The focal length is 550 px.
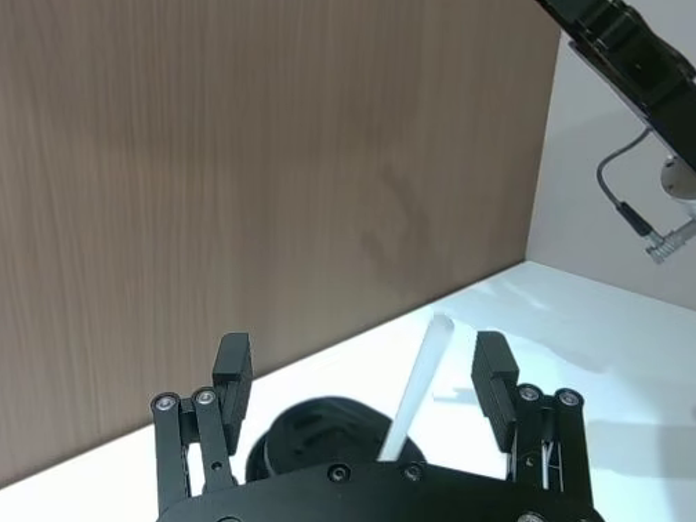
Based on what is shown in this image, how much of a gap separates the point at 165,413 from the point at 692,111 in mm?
262

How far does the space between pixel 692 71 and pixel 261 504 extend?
9.54 inches

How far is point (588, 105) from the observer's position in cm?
72.7

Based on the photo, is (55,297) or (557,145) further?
(557,145)

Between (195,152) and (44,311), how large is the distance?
0.472 feet

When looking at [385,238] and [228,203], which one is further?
[385,238]

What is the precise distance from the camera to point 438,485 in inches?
4.09

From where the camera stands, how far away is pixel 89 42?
31.1cm

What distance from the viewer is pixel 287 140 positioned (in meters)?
0.439

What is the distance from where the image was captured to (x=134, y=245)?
376 mm

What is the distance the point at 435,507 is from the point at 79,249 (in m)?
0.318

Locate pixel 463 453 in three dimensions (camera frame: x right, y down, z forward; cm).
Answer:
(9.4, 15.6, 44.6)

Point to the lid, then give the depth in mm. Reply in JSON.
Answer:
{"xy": [305, 437], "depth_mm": 240}

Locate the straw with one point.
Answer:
(417, 390)

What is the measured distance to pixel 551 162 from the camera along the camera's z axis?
2.584 ft

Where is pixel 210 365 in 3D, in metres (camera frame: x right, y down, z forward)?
(-0.116, 0.088, 0.464)

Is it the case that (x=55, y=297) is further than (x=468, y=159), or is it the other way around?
(x=468, y=159)

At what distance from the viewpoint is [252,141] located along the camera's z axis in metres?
0.415

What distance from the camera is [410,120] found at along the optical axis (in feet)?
1.781
